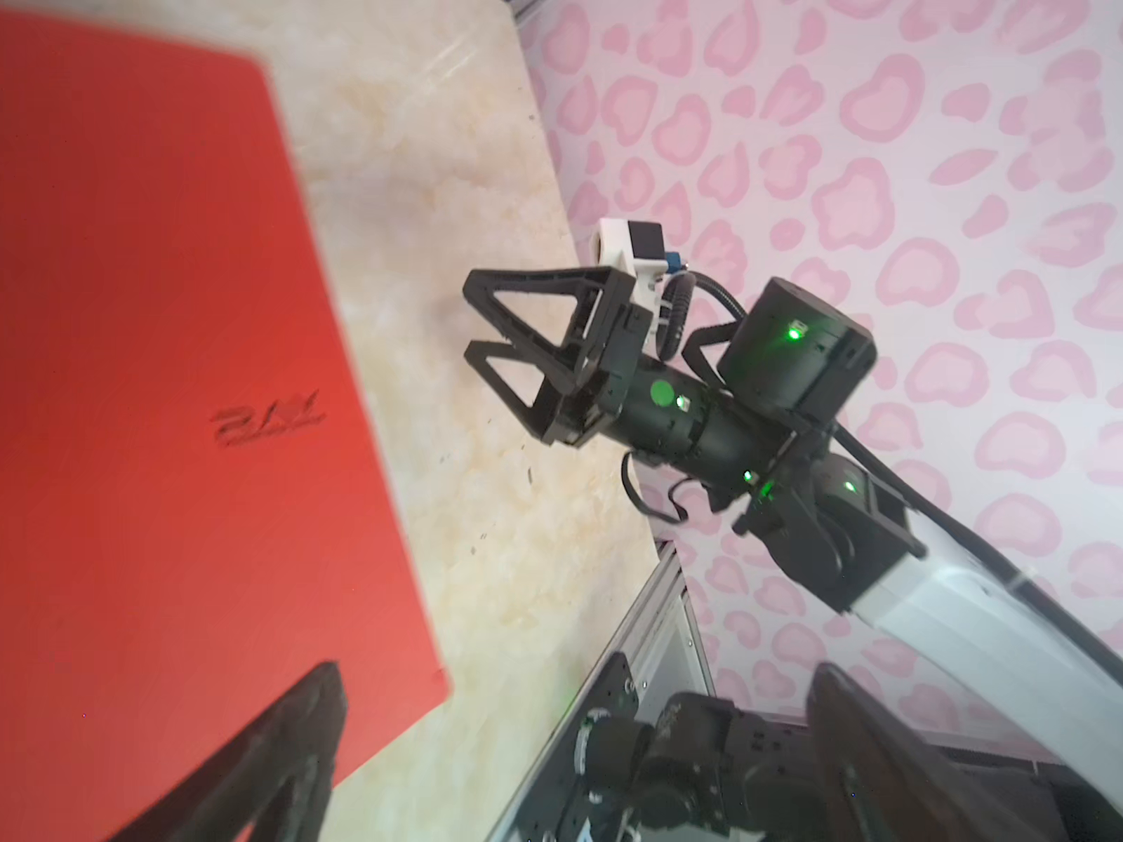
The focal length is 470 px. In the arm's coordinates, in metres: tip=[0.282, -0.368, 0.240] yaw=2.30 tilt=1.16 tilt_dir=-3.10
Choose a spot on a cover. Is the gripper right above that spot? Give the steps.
Cover: pixel (268, 422)
Where the gripper would land: (157, 639)
Gap right in the picture ≈ -0.011 m (measured in the arm's xy plane; from this camera angle, the point appears right of the landing spot)
Gap up in the picture ≈ 0.076 m
Picture right, in the arm's axes = (cos(yaw), sin(yaw)) = (cos(2.30), sin(2.30)) = (-0.666, 0.746)
Picture up, in the arm's axes = (-sin(yaw), cos(yaw)) = (-0.746, -0.666)
Move = gap right × picture right + gap up × picture up = -0.011 × (-0.666, 0.746) + 0.076 × (-0.746, -0.666) = (-0.049, -0.059) m
Goal = tip + move = (0.282, -0.368) + (-0.049, -0.059) = (0.233, -0.427) m
Distance to move = √((-0.049)² + (-0.059)²) = 0.077 m
Lined up (within 0.02 m)? 0.077 ≥ 0.02, so no
